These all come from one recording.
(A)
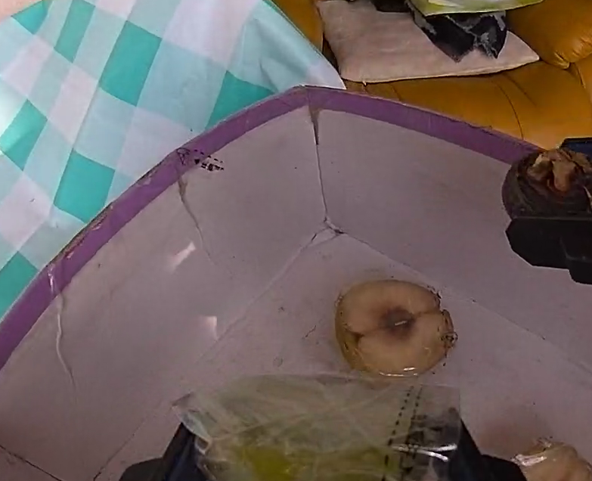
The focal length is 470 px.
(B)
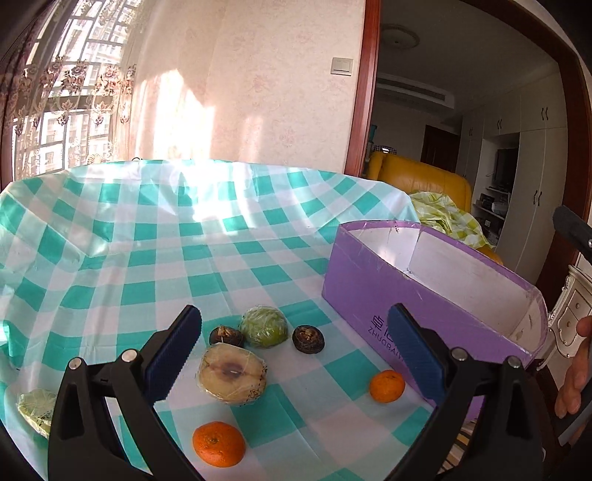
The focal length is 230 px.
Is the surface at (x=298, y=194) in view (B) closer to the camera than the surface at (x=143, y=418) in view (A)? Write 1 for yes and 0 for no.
0
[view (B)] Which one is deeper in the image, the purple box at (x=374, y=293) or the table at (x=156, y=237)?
The table
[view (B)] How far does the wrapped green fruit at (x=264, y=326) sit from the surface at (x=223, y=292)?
Approximately 114 mm
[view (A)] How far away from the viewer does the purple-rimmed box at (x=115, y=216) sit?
Approximately 201 mm
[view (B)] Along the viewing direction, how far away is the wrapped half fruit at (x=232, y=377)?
Approximately 169 mm
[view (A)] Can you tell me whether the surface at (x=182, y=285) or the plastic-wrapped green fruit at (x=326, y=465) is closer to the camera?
The plastic-wrapped green fruit at (x=326, y=465)
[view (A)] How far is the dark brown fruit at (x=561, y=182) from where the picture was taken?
Approximately 120 mm
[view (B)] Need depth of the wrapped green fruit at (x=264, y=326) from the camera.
Approximately 238 mm
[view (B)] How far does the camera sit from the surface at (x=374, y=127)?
Approximately 3700 mm
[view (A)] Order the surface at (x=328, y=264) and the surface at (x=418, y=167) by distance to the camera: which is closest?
The surface at (x=418, y=167)
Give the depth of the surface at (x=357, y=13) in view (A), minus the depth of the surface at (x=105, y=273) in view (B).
693 mm
